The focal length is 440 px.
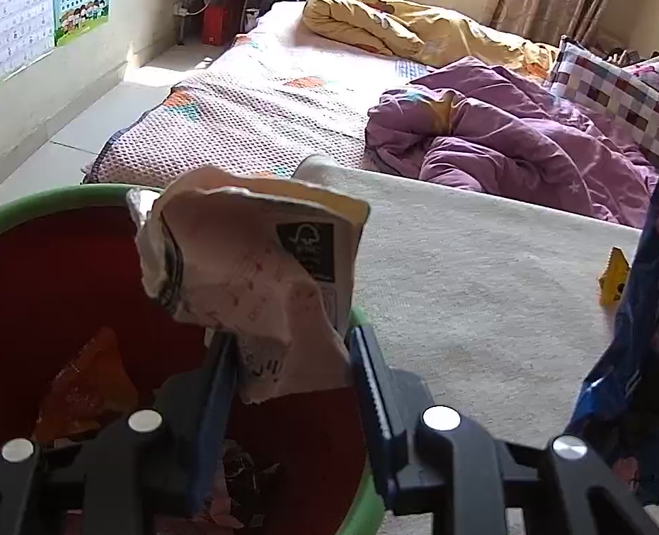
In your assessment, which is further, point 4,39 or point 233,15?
point 233,15

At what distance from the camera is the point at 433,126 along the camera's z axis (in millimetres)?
990

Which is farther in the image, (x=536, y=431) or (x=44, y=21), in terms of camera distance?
(x=44, y=21)

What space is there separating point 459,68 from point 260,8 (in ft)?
5.979

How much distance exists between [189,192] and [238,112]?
3.389 feet

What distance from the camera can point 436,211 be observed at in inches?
15.10

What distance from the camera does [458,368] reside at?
0.897ft

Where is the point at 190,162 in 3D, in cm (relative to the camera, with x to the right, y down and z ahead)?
(-28.2, -21.2, 83.5)

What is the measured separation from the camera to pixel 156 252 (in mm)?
80

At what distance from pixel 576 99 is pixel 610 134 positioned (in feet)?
0.687

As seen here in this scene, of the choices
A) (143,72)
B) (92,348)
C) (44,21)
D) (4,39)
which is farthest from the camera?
(143,72)

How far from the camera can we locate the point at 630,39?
7.062 feet

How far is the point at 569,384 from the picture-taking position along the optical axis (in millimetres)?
283

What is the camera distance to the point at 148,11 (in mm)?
1940

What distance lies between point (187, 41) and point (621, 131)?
8.293ft

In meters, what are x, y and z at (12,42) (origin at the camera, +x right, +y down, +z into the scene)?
(-1.123, -0.782, 1.088)

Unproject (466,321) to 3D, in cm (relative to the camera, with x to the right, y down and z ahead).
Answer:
(9.9, 4.0, 30.3)

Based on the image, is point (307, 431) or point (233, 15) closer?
point (307, 431)

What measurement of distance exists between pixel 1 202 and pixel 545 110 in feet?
6.372

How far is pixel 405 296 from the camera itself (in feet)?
1.003

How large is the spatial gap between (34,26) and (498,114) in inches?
63.33

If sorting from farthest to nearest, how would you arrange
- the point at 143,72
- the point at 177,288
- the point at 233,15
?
the point at 233,15
the point at 143,72
the point at 177,288

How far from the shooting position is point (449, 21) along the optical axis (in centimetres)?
157.6
